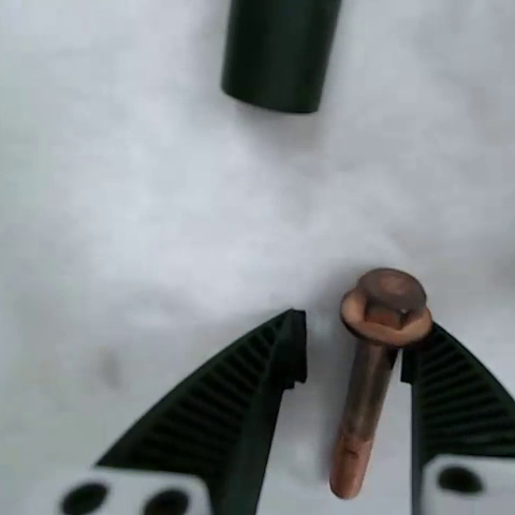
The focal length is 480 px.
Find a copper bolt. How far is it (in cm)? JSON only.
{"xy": [373, 376], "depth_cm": 11.4}
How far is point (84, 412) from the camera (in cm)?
13.2
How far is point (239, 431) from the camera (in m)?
0.090
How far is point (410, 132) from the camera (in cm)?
10.1
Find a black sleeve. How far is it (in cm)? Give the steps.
Position in the image: (279, 55)
Endpoints: (225, 47), (328, 58)
Apparent size = sqrt((328 - 225)^2 + (58 - 47)^2) = 104 px
Actual size: about 1.7 cm
Depth = focal length * actual size / apparent size = 480 * 1.7 / 104 = 7.8 cm
